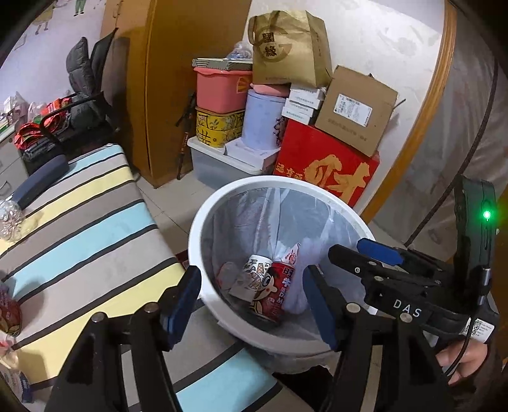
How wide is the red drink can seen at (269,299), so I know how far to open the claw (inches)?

Around 1.4 inches.

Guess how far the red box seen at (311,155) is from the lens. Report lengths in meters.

Around 0.720 meters.

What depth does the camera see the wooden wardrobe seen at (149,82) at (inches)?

Around 21.4 inches.

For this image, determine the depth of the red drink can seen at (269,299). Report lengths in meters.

Around 0.241 meters.

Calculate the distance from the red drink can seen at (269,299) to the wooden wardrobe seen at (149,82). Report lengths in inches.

Around 32.3 inches.

